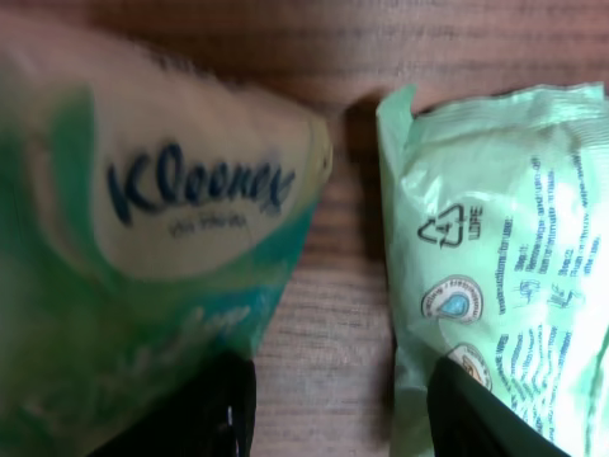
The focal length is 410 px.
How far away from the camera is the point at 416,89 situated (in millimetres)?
88

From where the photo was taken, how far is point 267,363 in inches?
4.37

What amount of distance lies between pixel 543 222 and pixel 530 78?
3.3 cm

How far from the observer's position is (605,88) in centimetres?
8.9

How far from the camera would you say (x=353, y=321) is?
107mm

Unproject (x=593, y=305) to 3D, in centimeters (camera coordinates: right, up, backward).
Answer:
(6.7, -1.8, -9.0)

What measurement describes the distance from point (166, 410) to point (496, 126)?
0.083 m

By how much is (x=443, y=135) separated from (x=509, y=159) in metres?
0.014

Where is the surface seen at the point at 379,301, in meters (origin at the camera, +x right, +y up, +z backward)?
(0.020, -0.019, -0.105)

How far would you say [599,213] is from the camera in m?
0.082

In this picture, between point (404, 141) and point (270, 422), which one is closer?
point (404, 141)

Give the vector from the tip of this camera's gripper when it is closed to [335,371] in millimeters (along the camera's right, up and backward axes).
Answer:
(2, -5, -17)

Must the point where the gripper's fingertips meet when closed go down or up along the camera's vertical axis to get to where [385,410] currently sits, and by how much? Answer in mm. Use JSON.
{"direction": "down", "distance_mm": 19}

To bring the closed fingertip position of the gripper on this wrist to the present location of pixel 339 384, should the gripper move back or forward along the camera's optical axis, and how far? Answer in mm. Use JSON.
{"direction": "forward", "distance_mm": 19}

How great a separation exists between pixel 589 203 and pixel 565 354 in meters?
0.037

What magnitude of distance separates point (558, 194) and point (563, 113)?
0.019 metres

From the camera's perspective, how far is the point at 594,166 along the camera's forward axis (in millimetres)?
81

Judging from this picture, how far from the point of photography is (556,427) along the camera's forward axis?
0.097 meters

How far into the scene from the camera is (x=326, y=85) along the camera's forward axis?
8.8 cm

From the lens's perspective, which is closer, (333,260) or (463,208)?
(463,208)

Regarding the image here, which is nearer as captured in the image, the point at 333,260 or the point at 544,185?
the point at 544,185

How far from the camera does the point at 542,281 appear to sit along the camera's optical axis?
0.087 metres

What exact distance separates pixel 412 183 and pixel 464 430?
46 mm

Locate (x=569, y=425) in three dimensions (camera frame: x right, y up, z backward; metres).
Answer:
(0.067, -0.050, -0.097)

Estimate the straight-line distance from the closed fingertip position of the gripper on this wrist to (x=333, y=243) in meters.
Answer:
0.031
